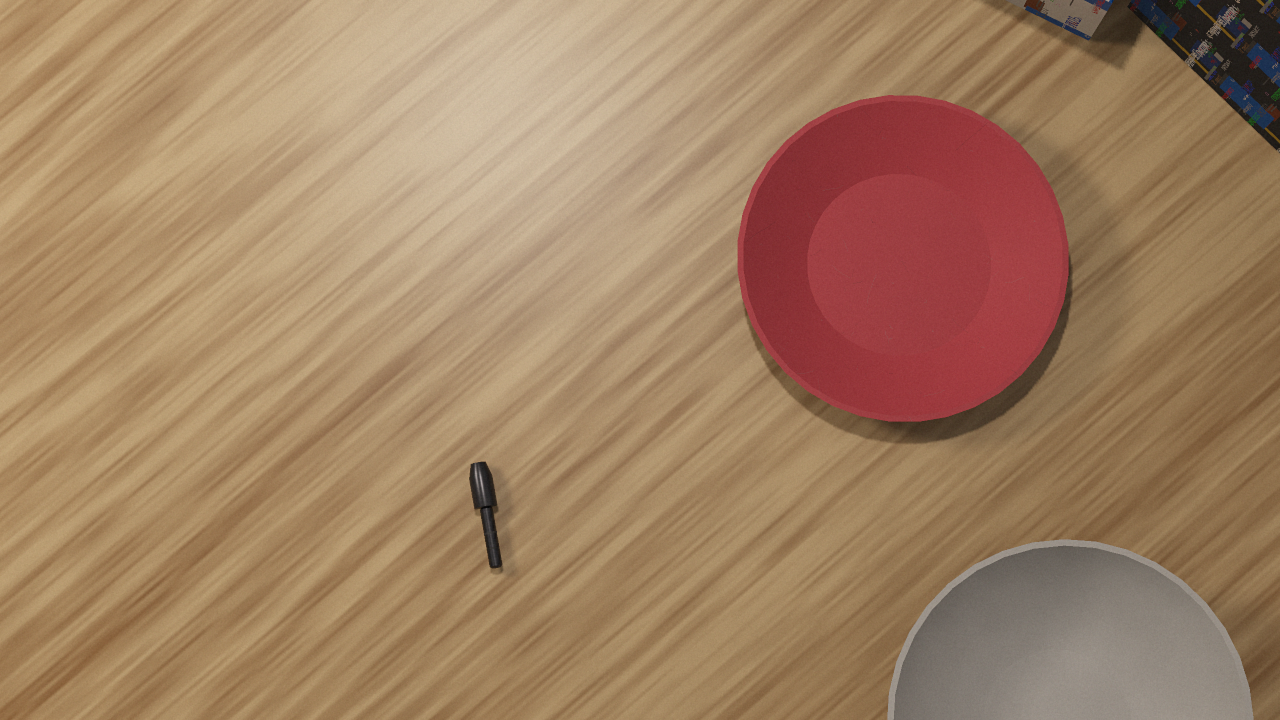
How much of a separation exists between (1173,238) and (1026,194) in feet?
0.260

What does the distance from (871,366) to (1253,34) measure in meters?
0.241

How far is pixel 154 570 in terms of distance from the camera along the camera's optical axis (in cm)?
139.4

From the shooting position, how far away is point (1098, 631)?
1.385 metres

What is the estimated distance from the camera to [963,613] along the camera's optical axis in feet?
4.488

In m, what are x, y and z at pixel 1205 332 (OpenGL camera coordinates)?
(0.278, 0.014, -1.412)

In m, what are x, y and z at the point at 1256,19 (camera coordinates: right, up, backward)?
(0.281, 0.155, -1.311)

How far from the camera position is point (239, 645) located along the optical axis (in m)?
1.389

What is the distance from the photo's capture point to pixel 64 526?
1.397 metres

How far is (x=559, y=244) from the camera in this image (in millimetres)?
1417

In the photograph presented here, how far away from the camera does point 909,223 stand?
141.5cm

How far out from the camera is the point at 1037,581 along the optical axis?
137.2cm

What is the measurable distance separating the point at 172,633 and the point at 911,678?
357mm

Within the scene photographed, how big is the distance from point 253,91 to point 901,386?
0.353 meters
